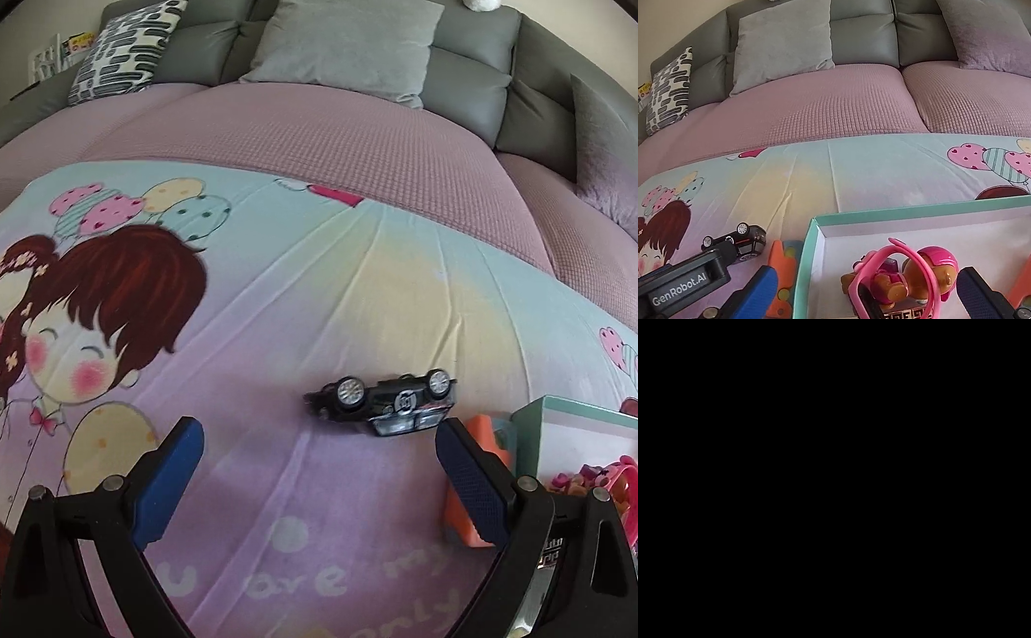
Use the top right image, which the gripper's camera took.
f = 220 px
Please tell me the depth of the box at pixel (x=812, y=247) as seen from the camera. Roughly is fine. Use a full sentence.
Along the camera's viewing axis, the box at pixel (x=812, y=247) is 163 mm out.
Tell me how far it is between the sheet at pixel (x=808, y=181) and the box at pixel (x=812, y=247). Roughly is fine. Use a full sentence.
The direct distance between the sheet at pixel (x=808, y=181) and the box at pixel (x=812, y=247) works out to 103 mm.
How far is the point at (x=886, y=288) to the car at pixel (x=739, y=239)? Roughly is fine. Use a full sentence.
From the point at (x=886, y=288) to the car at pixel (x=739, y=239) it is 142 mm.
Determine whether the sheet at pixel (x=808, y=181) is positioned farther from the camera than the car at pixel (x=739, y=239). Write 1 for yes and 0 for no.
1
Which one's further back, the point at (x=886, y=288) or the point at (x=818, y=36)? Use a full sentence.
Between the point at (x=886, y=288) and the point at (x=818, y=36), the one lying at greater depth is the point at (x=818, y=36).
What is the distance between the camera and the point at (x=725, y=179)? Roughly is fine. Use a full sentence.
Measured from the camera, the point at (x=725, y=179) is 308 mm away.
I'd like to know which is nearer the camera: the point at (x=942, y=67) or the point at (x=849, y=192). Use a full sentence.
Of the point at (x=942, y=67) and the point at (x=849, y=192), nearest the camera position is the point at (x=849, y=192).
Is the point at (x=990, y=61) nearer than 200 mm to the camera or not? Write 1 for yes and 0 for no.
0
